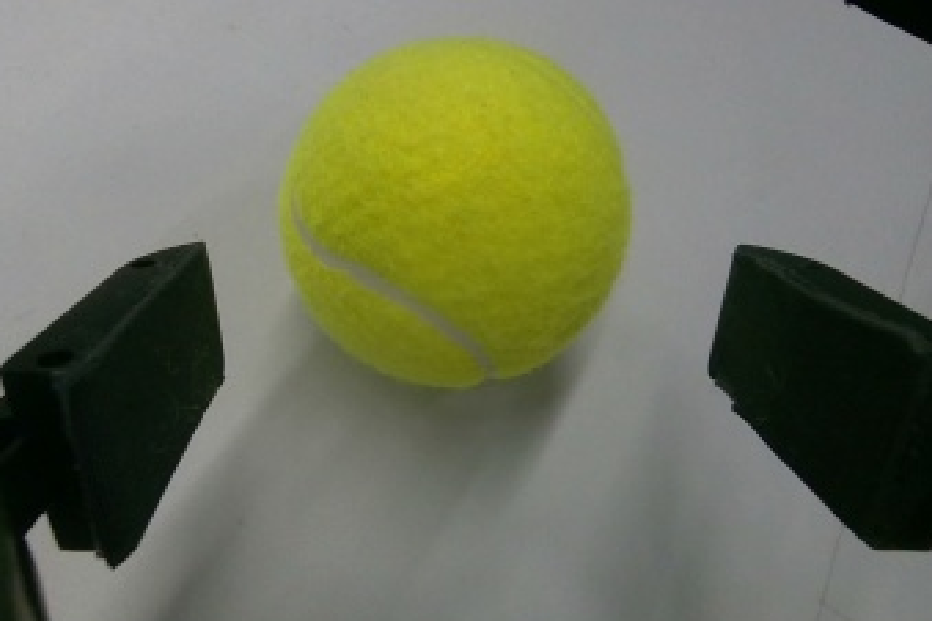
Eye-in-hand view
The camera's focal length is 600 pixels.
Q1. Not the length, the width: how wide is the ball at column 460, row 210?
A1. 61 mm

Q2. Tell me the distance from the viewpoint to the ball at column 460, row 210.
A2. 90 mm

